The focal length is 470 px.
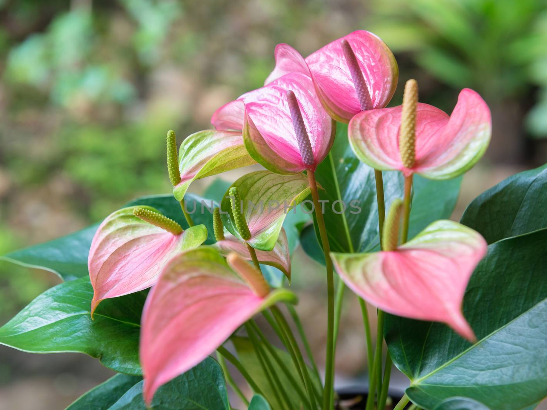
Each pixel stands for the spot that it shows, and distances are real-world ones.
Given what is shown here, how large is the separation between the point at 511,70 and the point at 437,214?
2.15 meters

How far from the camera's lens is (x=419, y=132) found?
0.34 metres

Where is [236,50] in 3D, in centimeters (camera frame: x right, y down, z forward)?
(-18, -74, 226)

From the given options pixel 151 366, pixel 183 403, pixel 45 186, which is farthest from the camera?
pixel 45 186

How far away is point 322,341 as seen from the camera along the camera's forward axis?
1546 millimetres

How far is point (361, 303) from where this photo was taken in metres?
0.45

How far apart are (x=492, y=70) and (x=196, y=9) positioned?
146 cm

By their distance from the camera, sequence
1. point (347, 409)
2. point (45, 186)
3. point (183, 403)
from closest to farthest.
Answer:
point (183, 403) < point (347, 409) < point (45, 186)

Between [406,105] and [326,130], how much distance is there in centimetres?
8

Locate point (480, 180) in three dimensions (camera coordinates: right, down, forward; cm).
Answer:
(88, -10, 201)

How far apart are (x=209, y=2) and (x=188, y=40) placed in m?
0.23

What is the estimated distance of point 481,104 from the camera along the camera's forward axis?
0.29 meters

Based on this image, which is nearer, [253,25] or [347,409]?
[347,409]

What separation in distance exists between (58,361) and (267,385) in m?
1.23

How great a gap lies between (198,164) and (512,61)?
7.63ft

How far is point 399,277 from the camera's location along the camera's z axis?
10.0 inches

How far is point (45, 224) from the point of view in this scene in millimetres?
1934

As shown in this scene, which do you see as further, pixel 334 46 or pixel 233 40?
pixel 233 40

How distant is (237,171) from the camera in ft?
6.17

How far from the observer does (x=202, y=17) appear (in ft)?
7.60

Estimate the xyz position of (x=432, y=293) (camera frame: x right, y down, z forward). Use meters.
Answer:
(0.08, 0.04, 0.24)

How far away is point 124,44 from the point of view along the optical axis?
7.51ft

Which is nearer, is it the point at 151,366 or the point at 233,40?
the point at 151,366
